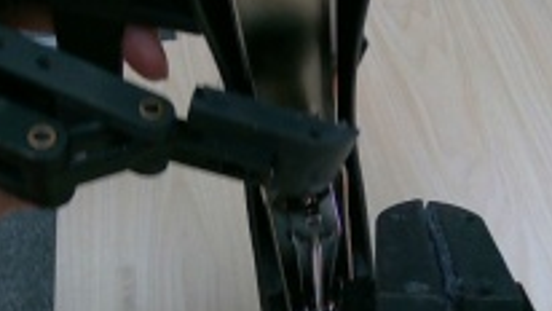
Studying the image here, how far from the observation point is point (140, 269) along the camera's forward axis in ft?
1.081

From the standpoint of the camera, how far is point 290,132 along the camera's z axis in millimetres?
123

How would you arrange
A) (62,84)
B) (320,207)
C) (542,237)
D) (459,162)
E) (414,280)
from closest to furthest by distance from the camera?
1. (414,280)
2. (62,84)
3. (320,207)
4. (542,237)
5. (459,162)

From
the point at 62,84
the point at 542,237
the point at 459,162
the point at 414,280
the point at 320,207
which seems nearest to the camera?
the point at 414,280

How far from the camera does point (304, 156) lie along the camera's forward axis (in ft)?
0.411

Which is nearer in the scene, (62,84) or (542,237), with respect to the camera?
(62,84)

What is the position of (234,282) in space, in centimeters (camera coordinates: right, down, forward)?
(-2.2, 6.9, 31.8)

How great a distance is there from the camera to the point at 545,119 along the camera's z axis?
0.361m

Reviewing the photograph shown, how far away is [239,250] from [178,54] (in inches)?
6.27

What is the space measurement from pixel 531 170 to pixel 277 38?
257 mm

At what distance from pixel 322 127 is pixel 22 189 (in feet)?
0.205

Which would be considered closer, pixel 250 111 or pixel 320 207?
pixel 250 111

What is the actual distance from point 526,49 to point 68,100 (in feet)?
1.156

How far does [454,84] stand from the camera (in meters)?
0.386

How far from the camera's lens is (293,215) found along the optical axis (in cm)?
17.2

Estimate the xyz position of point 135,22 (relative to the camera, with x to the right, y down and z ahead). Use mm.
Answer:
(-38, -36, 176)

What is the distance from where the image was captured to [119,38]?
7.44 inches

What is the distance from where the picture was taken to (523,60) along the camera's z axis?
393 mm

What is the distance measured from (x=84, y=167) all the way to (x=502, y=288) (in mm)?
92

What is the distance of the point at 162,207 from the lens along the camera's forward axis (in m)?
0.353

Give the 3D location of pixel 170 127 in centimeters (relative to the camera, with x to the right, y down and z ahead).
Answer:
(-2.2, -0.6, 13.4)

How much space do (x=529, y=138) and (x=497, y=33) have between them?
96 mm

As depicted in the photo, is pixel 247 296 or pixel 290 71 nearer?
pixel 290 71
